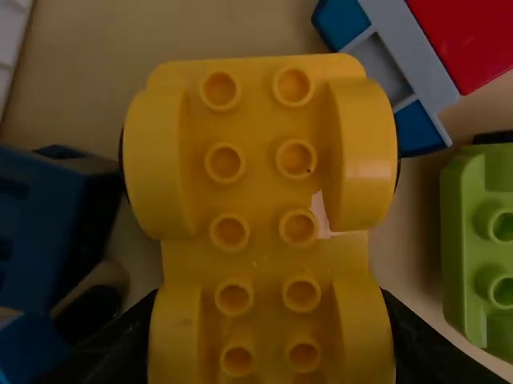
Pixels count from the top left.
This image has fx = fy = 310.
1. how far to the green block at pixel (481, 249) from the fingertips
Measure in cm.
6.0
